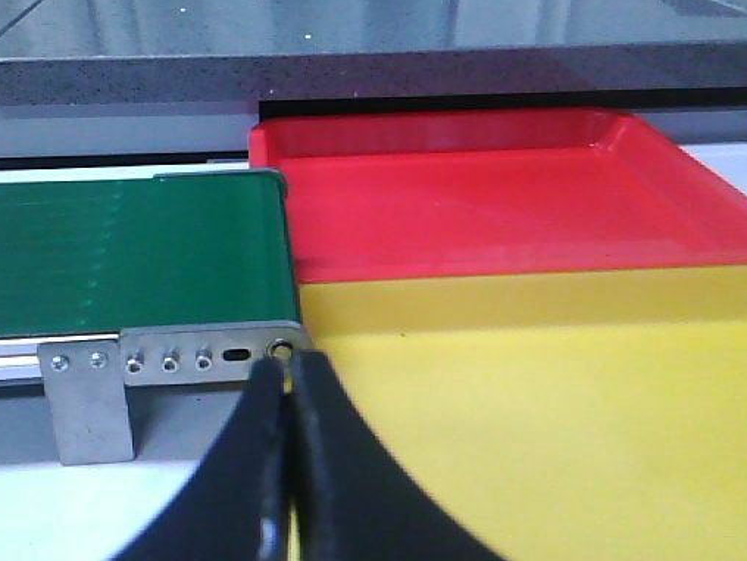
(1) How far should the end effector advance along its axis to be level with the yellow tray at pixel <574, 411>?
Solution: about 7.9 inches
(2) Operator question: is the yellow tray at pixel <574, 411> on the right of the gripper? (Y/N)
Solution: Y
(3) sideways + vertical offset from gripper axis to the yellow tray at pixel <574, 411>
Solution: 5.3 inches to the right; 5.6 inches down
